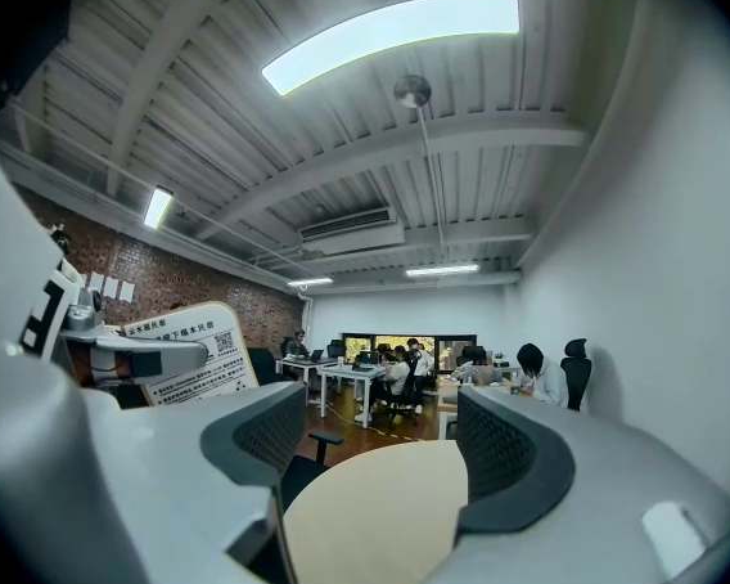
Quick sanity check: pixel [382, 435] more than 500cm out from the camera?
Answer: no
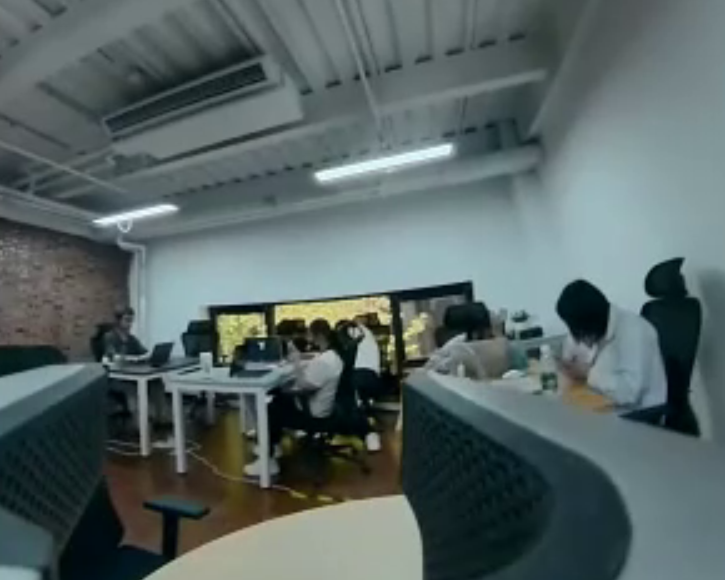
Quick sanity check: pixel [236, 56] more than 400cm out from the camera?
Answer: no
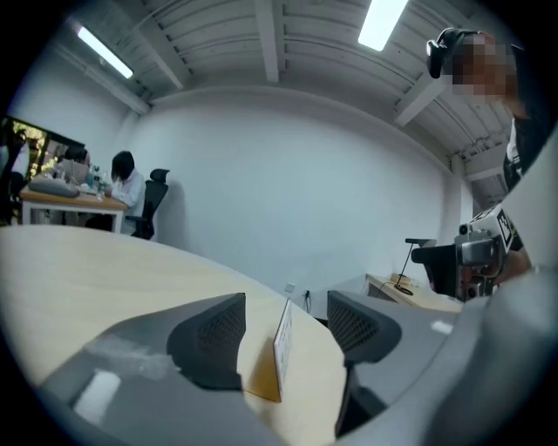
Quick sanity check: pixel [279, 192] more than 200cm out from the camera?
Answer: no
